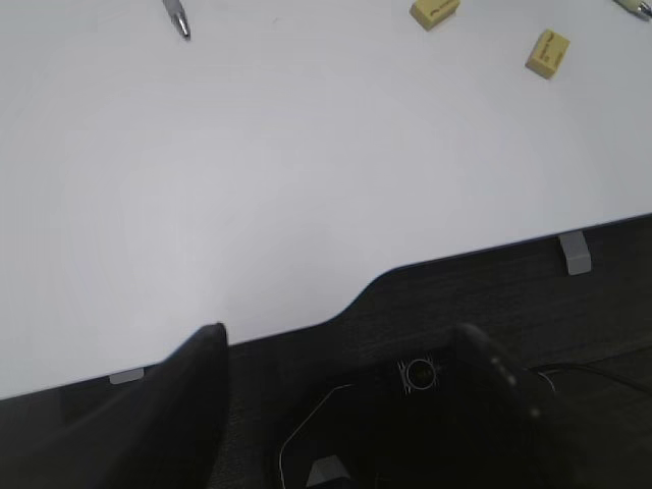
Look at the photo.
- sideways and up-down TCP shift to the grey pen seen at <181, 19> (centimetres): left by 10, up by 8
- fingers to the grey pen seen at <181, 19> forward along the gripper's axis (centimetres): 27
